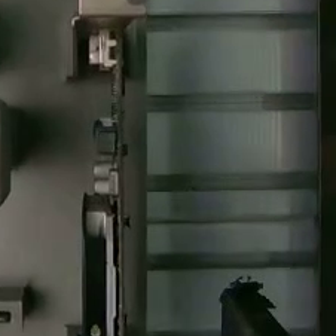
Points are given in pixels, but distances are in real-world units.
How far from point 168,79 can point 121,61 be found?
0.288 feet

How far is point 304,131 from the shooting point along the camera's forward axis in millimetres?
304

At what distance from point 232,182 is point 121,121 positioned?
10.6 cm

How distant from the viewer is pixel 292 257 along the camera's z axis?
310 millimetres

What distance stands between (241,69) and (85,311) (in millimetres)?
145

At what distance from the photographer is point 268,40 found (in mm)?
297

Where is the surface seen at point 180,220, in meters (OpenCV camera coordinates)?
(0.005, 0.026, 0.300)

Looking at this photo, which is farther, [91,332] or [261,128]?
[261,128]

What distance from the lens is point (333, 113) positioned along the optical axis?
28.9cm

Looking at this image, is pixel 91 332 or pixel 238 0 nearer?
pixel 91 332

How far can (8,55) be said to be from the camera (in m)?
0.275

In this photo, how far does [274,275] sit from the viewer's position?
1.015 feet

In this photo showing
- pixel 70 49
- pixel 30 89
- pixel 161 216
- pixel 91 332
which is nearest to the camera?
pixel 91 332

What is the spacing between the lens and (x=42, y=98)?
279mm

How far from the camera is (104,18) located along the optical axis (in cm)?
16.8

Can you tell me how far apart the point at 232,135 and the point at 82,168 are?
76 mm

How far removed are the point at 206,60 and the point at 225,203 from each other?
0.235 ft

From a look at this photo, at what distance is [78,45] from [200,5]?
0.072m

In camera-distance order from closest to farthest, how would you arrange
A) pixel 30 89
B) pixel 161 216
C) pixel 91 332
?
pixel 91 332, pixel 30 89, pixel 161 216

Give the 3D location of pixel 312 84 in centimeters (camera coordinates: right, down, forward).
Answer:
(7.0, -4.2, 30.1)

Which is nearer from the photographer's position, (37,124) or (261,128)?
(37,124)

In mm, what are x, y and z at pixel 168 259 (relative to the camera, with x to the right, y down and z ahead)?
(-1, 46, 302)

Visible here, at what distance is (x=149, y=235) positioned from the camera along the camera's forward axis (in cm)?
29.9
